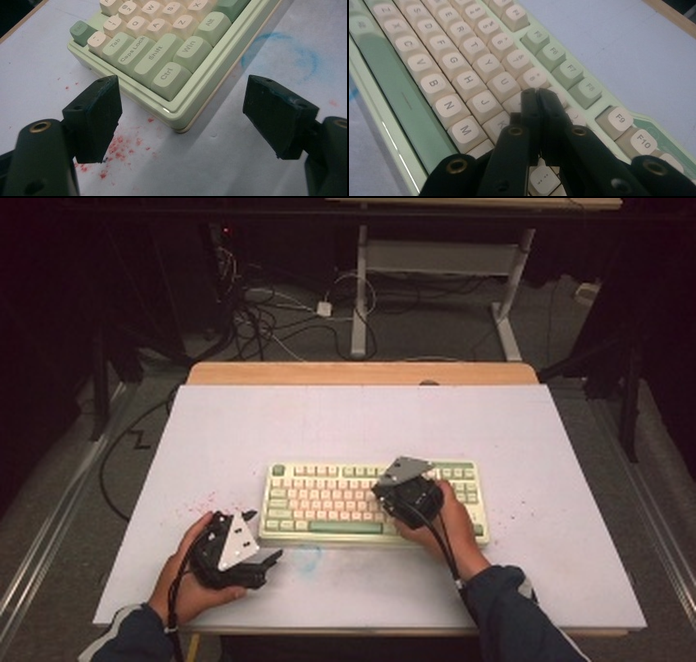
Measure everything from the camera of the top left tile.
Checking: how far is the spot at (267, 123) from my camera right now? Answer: 9.1 cm
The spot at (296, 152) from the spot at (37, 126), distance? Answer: 11.0 cm
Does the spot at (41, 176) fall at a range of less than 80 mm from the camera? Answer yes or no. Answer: Yes
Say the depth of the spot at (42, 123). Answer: 7.2 cm
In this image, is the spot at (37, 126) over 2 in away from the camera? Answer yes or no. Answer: Yes
